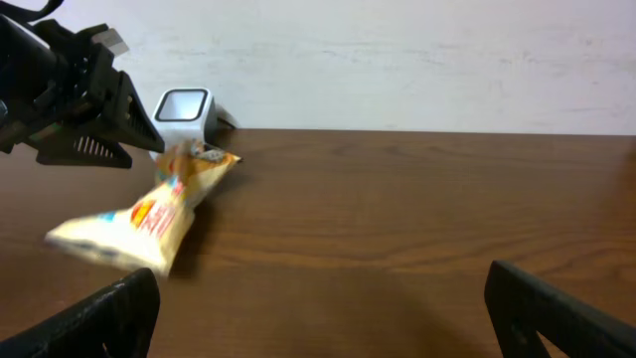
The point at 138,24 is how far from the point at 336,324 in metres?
0.565 metres
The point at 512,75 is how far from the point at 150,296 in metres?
0.625 metres
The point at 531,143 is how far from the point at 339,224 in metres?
0.402 metres
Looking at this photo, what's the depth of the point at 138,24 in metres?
0.540 metres
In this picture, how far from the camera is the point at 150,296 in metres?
0.090 metres
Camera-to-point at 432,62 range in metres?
0.540 metres
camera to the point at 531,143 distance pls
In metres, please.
0.551 metres
